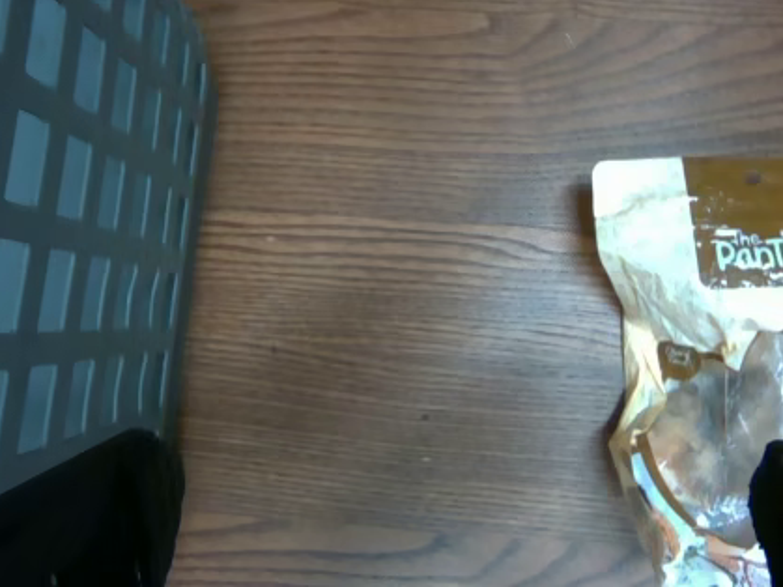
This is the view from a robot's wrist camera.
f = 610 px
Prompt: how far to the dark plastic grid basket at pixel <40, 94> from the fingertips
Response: approx 16.7 cm

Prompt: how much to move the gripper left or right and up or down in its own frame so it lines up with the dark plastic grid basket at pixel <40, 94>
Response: 12.2 cm to the left, then 3.6 cm up

